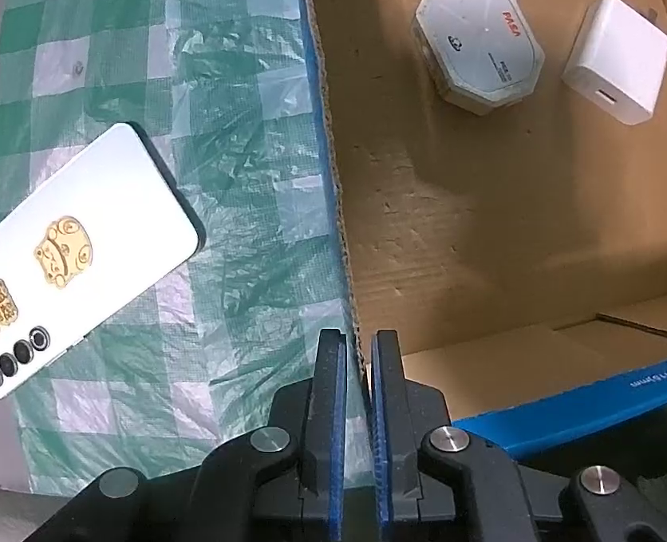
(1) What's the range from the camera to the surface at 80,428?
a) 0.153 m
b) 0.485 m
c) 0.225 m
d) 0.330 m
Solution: c
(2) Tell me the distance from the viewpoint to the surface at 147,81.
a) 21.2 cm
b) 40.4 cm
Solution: a
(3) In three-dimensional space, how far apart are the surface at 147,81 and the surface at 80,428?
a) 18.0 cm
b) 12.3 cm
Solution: a
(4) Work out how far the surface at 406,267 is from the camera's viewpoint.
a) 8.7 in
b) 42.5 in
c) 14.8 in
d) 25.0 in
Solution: a
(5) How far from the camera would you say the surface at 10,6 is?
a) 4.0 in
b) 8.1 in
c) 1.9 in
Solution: b
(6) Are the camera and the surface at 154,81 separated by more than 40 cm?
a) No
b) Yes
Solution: a
